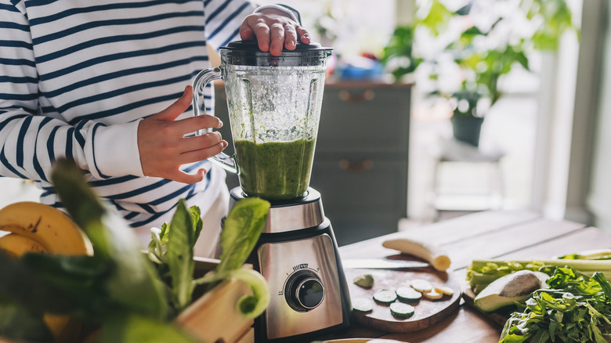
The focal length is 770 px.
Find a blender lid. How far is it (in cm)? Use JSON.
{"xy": [270, 60], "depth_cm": 103.0}
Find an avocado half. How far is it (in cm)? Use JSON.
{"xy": [510, 290], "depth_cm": 106.3}
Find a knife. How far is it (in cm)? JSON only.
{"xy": [381, 264], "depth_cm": 121.8}
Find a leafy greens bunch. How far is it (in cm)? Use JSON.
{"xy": [231, 256], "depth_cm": 82.9}
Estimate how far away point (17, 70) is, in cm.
113.8
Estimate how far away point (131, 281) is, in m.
0.667
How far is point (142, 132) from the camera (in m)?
1.028
